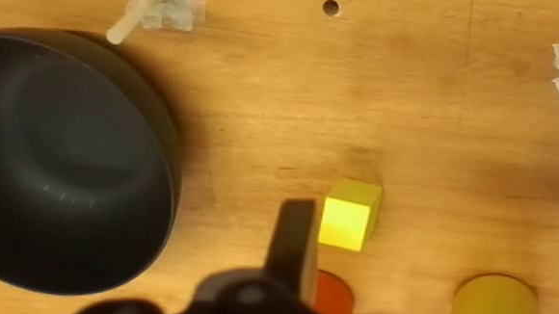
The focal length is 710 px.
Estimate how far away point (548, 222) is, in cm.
45.2
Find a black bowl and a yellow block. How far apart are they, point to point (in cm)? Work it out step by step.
Black bowl: at (31, 137), depth: about 46.7 cm
Yellow block: at (352, 202), depth: about 43.0 cm
Gap across the image: about 21.6 cm
Depth gap = 46.7 - 43.0 = 3.7 cm
Total distance = sqrt(gap across the image^2 + depth gap^2) = sqrt(21.6^2 + 3.7^2) = 21.9 cm
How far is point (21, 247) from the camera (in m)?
0.458
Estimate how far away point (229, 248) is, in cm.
49.2
